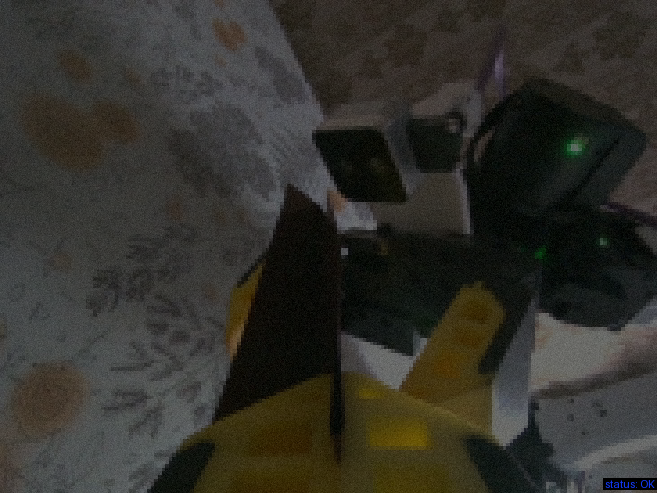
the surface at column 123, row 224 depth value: 23.7 cm
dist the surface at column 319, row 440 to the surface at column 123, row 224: 21.7 cm
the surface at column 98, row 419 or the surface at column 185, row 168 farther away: the surface at column 185, row 168
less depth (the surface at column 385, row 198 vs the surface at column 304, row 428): the surface at column 304, row 428
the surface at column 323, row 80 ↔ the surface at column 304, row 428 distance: 71.1 cm
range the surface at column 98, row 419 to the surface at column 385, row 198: 16.9 cm
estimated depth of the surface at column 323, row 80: 70.4 cm
